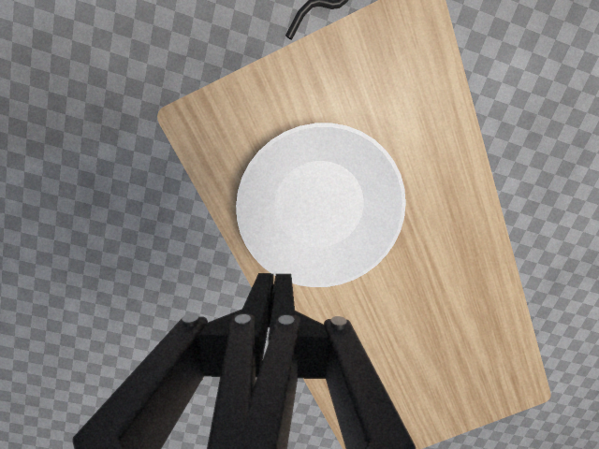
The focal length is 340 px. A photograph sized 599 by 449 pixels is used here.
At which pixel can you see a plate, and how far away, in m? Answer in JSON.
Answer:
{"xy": [321, 204], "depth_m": 0.300}

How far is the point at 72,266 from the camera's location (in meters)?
0.31

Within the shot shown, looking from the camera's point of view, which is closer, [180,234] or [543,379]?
[180,234]

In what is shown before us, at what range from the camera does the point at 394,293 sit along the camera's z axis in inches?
13.21

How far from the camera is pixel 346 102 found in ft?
0.91

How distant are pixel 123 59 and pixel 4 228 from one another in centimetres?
18.2

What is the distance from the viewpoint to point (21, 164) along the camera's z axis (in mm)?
280

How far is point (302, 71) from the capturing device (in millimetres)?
270

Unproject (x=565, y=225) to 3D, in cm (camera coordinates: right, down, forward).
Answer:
(25.4, 0.1, 32.3)

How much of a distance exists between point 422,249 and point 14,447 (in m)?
0.48

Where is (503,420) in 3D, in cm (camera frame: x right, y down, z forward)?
(23.7, 22.9, 39.5)

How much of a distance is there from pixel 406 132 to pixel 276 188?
121mm

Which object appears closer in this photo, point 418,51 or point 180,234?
point 418,51

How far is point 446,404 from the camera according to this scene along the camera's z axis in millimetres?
383

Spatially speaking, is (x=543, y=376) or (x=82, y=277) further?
(x=543, y=376)

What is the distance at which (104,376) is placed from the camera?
348 mm

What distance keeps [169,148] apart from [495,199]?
29.2 cm

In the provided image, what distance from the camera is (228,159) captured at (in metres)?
0.29
